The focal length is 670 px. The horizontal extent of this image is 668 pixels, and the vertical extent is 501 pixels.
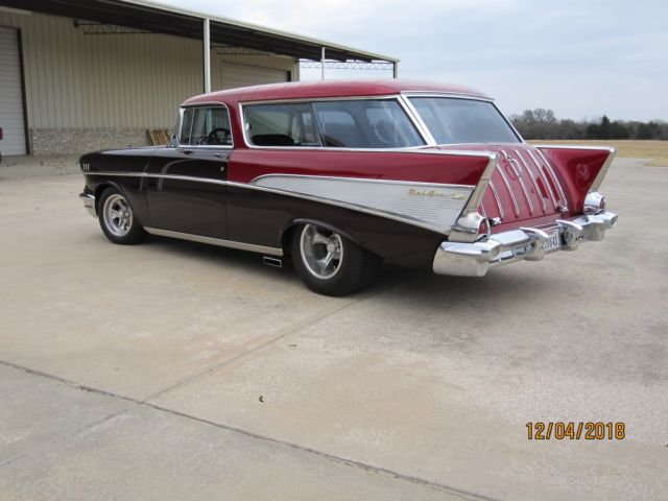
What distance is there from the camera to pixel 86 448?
2.90m

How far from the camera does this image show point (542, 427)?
311cm

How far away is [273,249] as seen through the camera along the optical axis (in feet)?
18.5

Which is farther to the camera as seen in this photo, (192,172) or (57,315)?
(192,172)

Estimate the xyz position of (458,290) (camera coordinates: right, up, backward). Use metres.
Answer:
(1.03, -0.33, -5.52)

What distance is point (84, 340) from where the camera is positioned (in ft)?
13.9

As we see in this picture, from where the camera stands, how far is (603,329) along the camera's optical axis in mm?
4559

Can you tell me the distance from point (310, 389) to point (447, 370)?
823 mm

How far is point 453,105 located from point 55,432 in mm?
3948

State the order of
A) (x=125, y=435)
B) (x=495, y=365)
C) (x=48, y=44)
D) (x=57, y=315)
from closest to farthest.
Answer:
(x=125, y=435)
(x=495, y=365)
(x=57, y=315)
(x=48, y=44)

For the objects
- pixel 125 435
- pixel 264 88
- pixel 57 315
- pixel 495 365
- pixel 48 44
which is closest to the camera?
pixel 125 435

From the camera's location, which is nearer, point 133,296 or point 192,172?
point 133,296

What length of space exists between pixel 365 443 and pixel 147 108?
24324 millimetres

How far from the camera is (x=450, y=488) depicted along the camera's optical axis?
2594mm

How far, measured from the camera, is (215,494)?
2.54 metres

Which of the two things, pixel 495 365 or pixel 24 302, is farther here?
pixel 24 302

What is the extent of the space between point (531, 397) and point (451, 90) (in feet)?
10.2

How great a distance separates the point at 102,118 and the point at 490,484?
76.0ft

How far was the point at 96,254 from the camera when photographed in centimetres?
687

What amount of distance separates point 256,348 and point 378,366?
80 centimetres

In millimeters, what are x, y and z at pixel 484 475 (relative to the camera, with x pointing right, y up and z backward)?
(611, -912, -2699)

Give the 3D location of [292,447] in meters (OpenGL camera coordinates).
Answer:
(-0.18, -0.87, -2.93)

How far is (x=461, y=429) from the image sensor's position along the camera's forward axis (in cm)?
310
